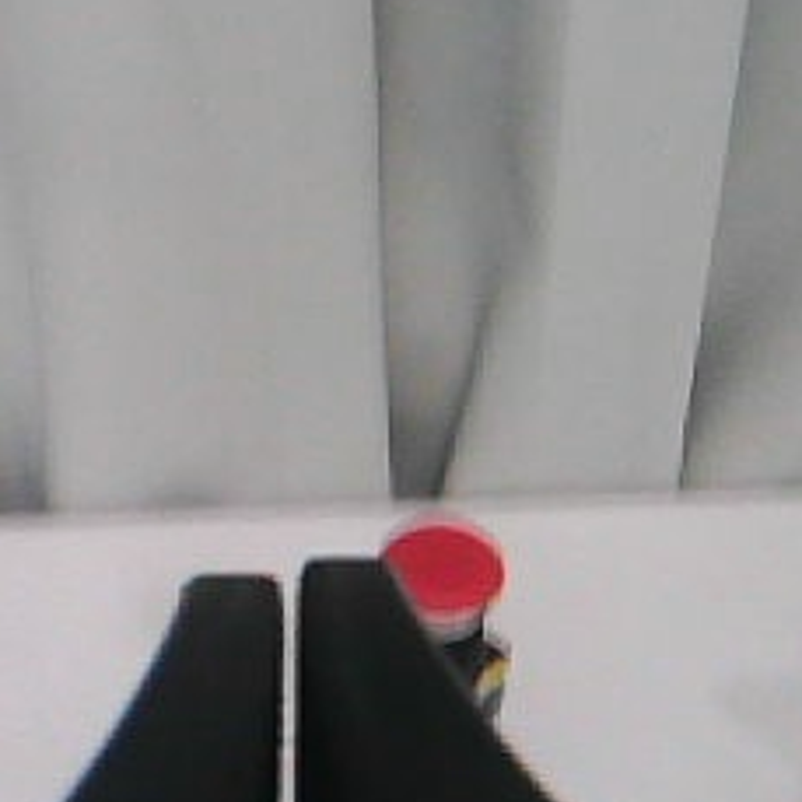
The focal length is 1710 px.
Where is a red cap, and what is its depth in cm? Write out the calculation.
Location: (446, 565)
Endpoints: (420, 521), (479, 613)
Apparent span = √((479 − 420)² + (613 − 521)²) = 109 px
True span ≈ 3.4 cm
Depth = focal length × true span ÷ apparent span = 1710 × 3.4 ÷ 109 = 53.3 cm
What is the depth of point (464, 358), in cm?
60.7
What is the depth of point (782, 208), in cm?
57.0
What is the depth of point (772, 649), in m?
0.583
